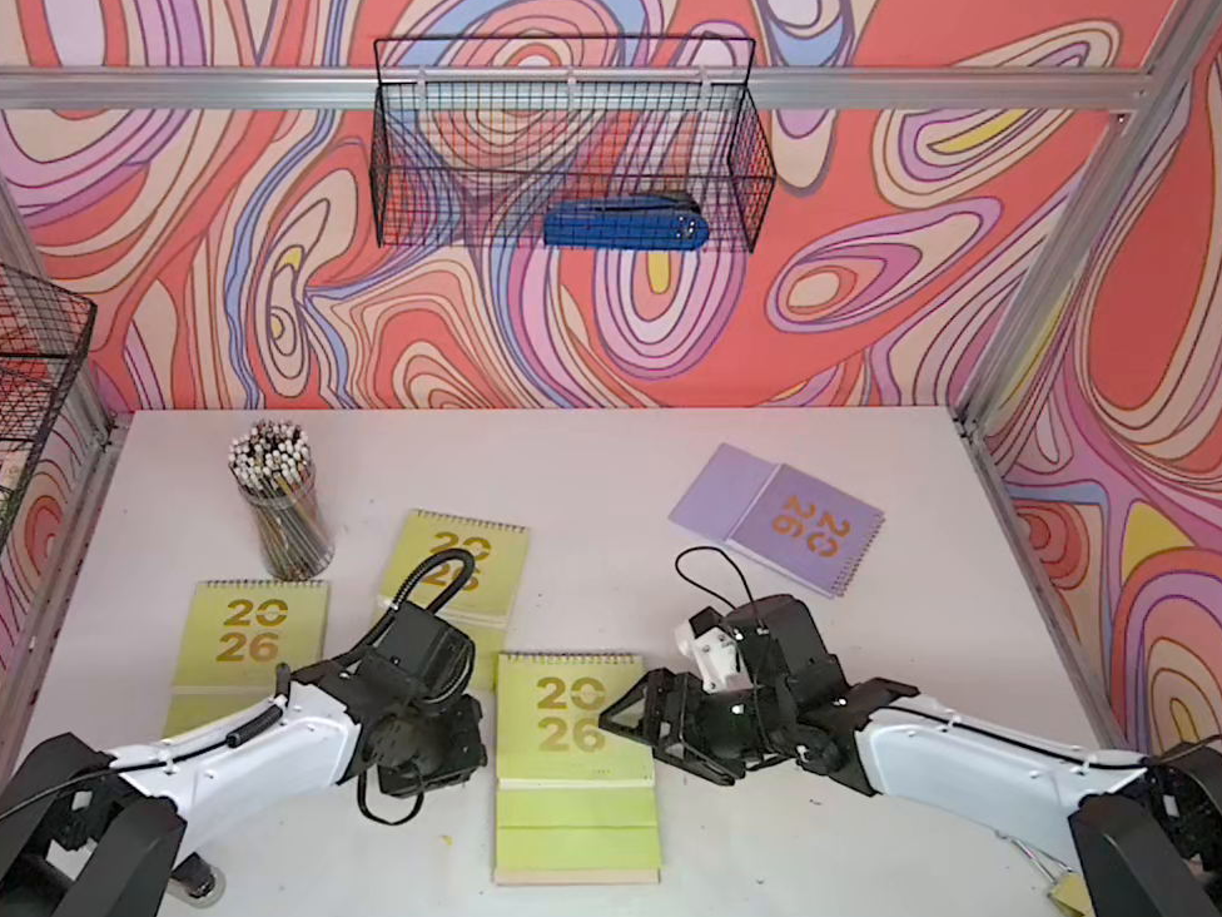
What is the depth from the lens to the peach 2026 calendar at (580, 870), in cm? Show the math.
Edge pixels: (495, 870), (664, 870)
True size ≈ 15.5 cm
Apparent size = 664 − 495 = 169 px
Focal length ≈ 920 px
Depth = focal length × true size ÷ apparent size = 920 × 15.5 ÷ 169 = 84.4 cm
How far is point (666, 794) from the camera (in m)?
0.90
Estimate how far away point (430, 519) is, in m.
1.10
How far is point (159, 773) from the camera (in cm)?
49.1
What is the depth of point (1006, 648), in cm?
100.4
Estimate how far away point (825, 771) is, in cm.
66.2
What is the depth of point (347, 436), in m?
1.25
